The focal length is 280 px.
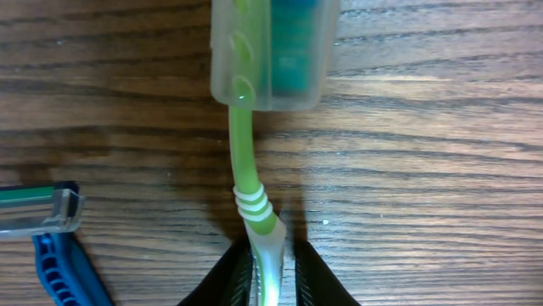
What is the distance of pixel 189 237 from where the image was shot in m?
0.091

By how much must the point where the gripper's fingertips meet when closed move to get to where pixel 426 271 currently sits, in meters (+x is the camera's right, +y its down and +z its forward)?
(0.059, 0.011, 0.009)

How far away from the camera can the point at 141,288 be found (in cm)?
10.1

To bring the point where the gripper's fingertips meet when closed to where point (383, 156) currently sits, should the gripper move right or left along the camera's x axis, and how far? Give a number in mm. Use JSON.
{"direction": "right", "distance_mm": 33}

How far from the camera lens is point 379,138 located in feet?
0.254

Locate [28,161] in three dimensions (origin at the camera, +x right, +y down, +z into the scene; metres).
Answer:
(-0.068, 0.002, 0.076)

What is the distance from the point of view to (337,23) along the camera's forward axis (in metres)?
0.064

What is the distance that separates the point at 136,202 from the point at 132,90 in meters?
0.035

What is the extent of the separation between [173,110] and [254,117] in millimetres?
21

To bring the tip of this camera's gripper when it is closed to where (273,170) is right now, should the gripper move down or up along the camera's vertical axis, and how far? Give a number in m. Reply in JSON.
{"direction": "up", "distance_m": 0.029}

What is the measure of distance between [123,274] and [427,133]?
0.363 ft

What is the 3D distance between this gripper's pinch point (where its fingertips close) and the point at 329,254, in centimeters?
2.1

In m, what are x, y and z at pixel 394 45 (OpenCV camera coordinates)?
(0.030, -0.026, 0.067)

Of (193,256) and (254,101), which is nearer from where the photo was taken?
(254,101)

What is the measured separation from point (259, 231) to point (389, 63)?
5.9 centimetres

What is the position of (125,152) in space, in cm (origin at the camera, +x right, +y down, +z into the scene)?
(-4.1, 0.0, 7.6)

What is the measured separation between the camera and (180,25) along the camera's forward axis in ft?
0.206

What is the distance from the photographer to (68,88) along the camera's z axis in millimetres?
68

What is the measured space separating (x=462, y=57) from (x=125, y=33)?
8.2cm

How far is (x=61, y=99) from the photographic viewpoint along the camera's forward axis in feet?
0.226

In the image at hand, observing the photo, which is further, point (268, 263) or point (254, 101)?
point (268, 263)

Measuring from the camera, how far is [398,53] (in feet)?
0.221

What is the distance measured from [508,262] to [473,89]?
2.96 inches

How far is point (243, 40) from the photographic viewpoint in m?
0.062
